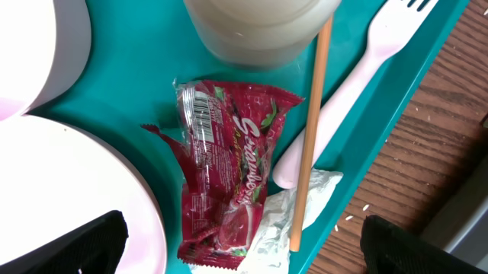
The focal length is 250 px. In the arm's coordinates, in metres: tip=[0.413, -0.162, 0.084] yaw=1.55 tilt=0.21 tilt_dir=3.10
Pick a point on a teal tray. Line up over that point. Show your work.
Teal tray: at (148, 49)
Where the gripper would land: (243, 186)
Offset right in the image: about -0.062 m
Offset up in the image: about 0.072 m
Image right, in the arm's axes = (cos(yaw), sin(yaw)) = (cos(1.55), sin(1.55)) = (0.021, 1.000)
Image up, in the arm's axes = (-sin(yaw), cos(yaw)) = (-1.000, 0.021)
Move = offset right * image right + offset up * image up = -0.062 * (0.021, 1.000) + 0.072 * (-1.000, 0.021) = (-0.073, -0.060) m
Target = tip + move = (0.413, -0.162) + (-0.073, -0.060) = (0.340, -0.222) m
Distance to move = sqrt((-0.073)^2 + (-0.060)^2) = 0.094 m
Lined up to begin with (within 0.02 m)? 0.094 >= 0.02, so no
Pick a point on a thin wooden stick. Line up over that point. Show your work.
Thin wooden stick: at (317, 77)
Where the gripper would land: (243, 186)
Offset right in the image: about 0.045 m
Offset up in the image: about 0.056 m
Image right, in the arm's axes = (cos(yaw), sin(yaw)) = (cos(1.55), sin(1.55)) = (0.021, 1.000)
Image up, in the arm's axes = (-sin(yaw), cos(yaw)) = (-1.000, 0.021)
Move = offset right * image right + offset up * image up = 0.045 * (0.021, 1.000) + 0.056 * (-1.000, 0.021) = (-0.055, 0.046) m
Target = tip + move = (0.413, -0.162) + (-0.055, 0.046) = (0.358, -0.116) m
Distance to move = sqrt((-0.055)^2 + 0.046^2) = 0.072 m
Lined up to begin with (within 0.02 m)? 0.072 >= 0.02, so no
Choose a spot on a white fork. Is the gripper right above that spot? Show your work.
White fork: at (399, 19)
Where the gripper would land: (243, 186)
Offset right in the image: about 0.091 m
Offset up in the image: about 0.090 m
Image right, in the arm's axes = (cos(yaw), sin(yaw)) = (cos(1.55), sin(1.55)) = (0.021, 1.000)
Image up, in the arm's axes = (-sin(yaw), cos(yaw)) = (-1.000, 0.021)
Move = offset right * image right + offset up * image up = 0.091 * (0.021, 1.000) + 0.090 * (-1.000, 0.021) = (-0.088, 0.093) m
Target = tip + move = (0.413, -0.162) + (-0.088, 0.093) = (0.325, -0.069) m
Distance to move = sqrt((-0.088)^2 + 0.093^2) = 0.128 m
Lined up (within 0.02 m)? 0.128 >= 0.02, so no
